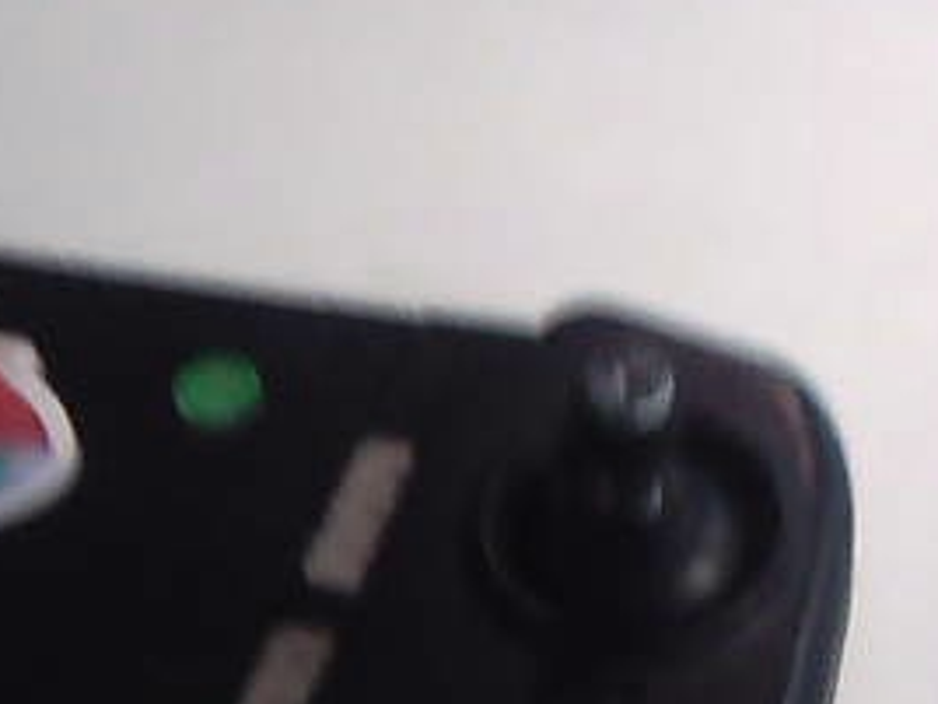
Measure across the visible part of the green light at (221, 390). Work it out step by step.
True span: about 1.0 cm
Opposite edges: (173, 390), (260, 390)
Span in the image = 260 - 173 = 87 px
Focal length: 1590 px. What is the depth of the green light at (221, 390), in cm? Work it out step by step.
Depth = focal length * true span / span in the image = 1590 * 1.0 / 87 = 18.3 cm
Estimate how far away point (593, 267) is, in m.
0.227
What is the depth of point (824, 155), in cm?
23.6
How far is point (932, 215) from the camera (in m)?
0.225
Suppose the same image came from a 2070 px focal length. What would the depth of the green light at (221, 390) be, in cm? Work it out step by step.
Depth = focal length * true span / span in the image = 2070 * 1.0 / 87 = 23.8 cm
